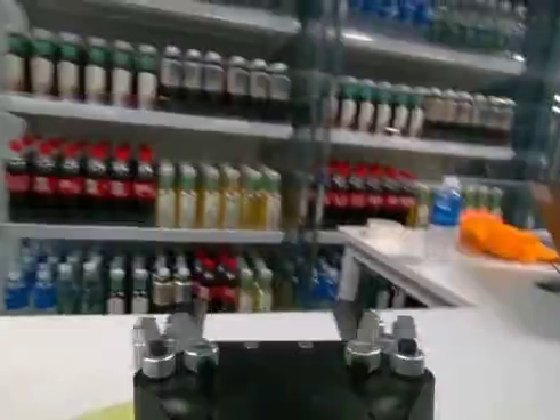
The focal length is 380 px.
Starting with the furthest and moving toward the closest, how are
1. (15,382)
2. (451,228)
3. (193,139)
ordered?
(193,139)
(451,228)
(15,382)

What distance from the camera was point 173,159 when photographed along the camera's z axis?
1462mm

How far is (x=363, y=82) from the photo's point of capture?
1.381 metres

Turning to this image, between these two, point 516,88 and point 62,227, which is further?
point 516,88

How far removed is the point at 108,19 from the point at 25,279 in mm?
915

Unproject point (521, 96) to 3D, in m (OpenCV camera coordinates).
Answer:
(0.990, -0.467, 1.634)

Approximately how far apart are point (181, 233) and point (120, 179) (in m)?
0.252

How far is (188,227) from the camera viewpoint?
1.219m

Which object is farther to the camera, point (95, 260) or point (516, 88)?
point (516, 88)

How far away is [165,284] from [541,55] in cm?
169.3

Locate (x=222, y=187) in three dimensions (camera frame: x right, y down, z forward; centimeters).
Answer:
(-19.5, -7.4, 125.9)

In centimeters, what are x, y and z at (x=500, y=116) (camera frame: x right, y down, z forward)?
(89.0, -37.8, 160.8)

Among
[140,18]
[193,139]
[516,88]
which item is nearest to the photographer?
[140,18]

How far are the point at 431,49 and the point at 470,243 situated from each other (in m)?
0.797

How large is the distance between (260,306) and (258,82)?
0.769 m

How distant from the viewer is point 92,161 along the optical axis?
3.624ft

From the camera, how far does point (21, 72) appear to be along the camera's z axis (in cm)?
100.8

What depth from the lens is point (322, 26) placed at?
1.130m

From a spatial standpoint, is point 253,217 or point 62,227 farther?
point 253,217

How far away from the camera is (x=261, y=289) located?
1.335 metres

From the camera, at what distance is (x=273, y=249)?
1409mm

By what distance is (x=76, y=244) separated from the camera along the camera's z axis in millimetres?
1285

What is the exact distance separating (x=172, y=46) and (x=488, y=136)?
1343 millimetres
